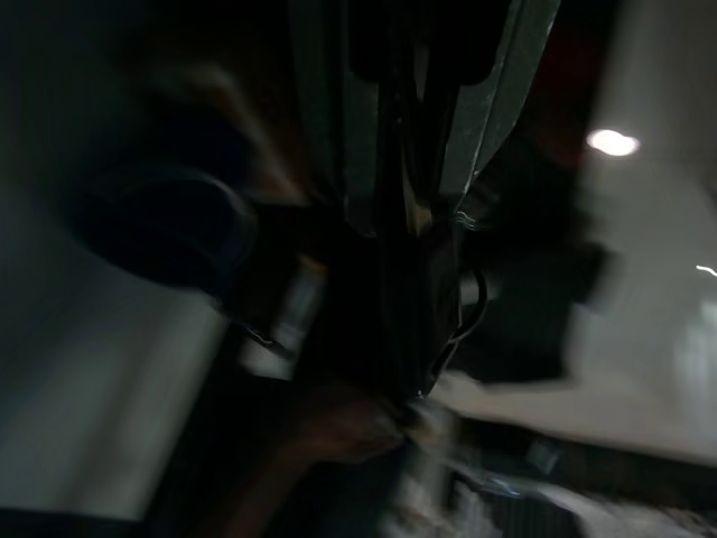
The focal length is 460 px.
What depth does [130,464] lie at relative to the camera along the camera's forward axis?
877mm

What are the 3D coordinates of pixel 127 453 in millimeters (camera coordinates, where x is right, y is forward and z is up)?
(-447, 872, -366)

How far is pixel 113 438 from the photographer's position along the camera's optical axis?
0.854 meters

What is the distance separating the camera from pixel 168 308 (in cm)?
90.4

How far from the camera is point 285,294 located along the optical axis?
0.923 m

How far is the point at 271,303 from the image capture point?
2.956 ft

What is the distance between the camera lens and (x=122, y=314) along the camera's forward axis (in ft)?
2.774

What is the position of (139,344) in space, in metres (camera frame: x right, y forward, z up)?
(-0.421, 0.868, -0.155)

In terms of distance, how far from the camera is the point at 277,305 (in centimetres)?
92.2

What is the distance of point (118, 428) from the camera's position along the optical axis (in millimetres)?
858

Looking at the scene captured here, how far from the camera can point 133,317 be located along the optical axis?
2.814ft
